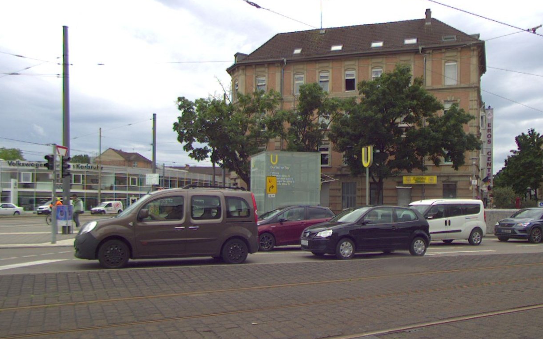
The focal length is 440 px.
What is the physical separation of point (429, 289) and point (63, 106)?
18.2 metres

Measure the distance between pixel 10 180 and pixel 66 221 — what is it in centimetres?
4881

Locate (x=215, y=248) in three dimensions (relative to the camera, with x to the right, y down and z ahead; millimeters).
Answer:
(-1307, 1784, 10119)

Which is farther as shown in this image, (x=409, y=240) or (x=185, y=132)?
(x=185, y=132)

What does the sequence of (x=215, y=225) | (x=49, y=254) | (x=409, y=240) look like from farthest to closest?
(x=409, y=240), (x=49, y=254), (x=215, y=225)

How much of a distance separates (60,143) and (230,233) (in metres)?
9.97

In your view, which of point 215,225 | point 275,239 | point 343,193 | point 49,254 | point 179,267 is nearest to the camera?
point 179,267

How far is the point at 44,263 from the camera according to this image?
9507 millimetres

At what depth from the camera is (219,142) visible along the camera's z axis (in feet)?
117

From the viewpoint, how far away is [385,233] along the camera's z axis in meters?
12.0

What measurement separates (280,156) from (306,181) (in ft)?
6.85

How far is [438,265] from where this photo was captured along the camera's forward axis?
9739mm

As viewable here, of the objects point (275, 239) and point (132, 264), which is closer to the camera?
point (132, 264)

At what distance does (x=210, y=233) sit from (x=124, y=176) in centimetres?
7042

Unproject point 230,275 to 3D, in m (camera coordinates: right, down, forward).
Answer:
(-0.76, 1.93, 8.12)

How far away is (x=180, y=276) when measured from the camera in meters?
7.92

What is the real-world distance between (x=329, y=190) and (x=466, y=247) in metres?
28.3

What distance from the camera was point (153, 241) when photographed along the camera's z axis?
955 cm

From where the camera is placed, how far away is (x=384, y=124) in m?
32.9

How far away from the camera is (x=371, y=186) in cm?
4207

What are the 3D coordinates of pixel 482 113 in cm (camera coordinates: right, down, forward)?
(2307, -584, 4754)

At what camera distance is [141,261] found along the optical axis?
10.1 m

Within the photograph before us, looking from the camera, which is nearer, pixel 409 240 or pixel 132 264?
pixel 132 264
